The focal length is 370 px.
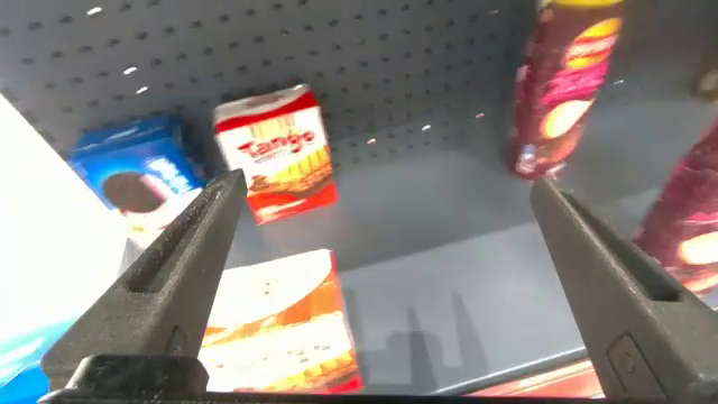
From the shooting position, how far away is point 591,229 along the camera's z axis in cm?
9.4

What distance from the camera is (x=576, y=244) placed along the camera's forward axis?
0.096 metres
